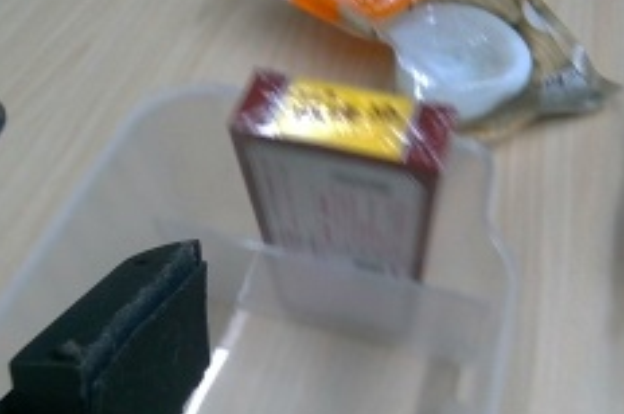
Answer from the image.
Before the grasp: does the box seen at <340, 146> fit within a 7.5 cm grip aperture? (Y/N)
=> Y.
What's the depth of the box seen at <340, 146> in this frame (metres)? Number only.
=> 0.154
